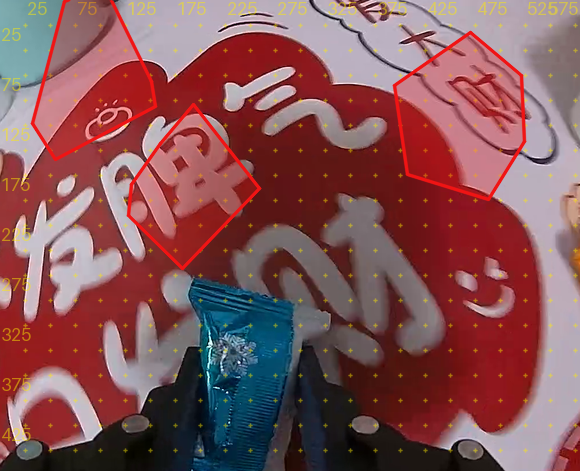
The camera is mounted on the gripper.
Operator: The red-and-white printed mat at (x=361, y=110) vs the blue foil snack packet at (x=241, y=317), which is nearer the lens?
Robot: Looks like the blue foil snack packet.
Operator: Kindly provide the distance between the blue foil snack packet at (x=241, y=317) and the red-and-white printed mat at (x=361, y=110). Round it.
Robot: Around 13cm.
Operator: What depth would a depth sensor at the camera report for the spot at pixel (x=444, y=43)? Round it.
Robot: 21cm, roughly.
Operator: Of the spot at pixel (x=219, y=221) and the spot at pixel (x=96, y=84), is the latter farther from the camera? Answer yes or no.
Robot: yes
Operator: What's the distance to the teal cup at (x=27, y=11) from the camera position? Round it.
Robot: Depth: 17cm.
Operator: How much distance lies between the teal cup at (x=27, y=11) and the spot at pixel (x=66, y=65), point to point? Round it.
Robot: Around 6cm, point to point.
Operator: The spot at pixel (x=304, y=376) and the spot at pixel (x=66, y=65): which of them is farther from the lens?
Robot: Probably the spot at pixel (x=66, y=65).
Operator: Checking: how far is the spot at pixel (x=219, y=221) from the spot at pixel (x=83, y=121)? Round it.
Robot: approx 13cm
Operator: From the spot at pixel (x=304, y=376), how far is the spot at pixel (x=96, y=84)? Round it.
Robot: Around 24cm.
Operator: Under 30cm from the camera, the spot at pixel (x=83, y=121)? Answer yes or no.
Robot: yes
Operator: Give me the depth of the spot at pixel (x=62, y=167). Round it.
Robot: Approximately 18cm.
